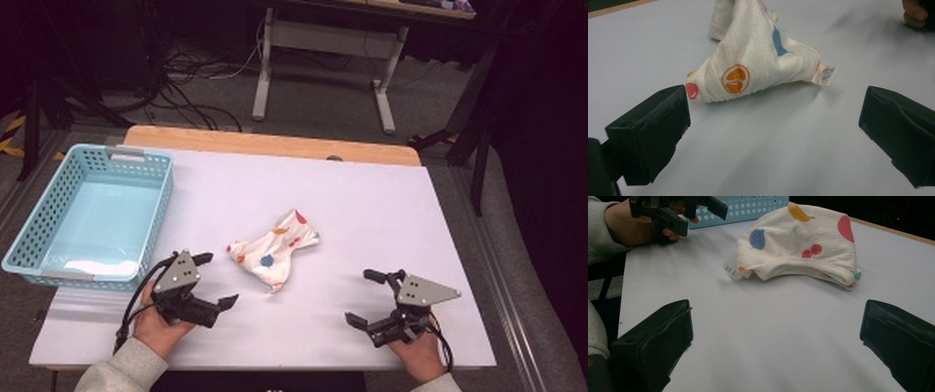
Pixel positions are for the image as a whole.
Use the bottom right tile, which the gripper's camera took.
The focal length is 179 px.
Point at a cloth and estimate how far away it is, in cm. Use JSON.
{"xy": [801, 245], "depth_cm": 23.4}
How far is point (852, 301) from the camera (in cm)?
21.1
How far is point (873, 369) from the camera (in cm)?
14.4
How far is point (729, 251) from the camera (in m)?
0.310
